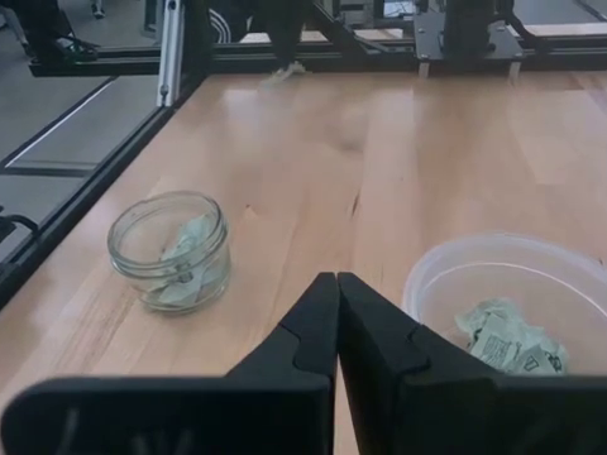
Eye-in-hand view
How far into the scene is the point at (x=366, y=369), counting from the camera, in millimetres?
It's roughly 75 mm from the lens.

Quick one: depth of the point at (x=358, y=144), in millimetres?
Looks like 401 mm.

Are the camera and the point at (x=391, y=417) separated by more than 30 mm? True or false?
true

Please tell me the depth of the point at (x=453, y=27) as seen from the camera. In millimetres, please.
495 mm from the camera.

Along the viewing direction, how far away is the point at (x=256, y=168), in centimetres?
Roughly 38.2 cm from the viewpoint.

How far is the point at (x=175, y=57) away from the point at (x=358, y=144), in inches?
Just about 11.1 in.

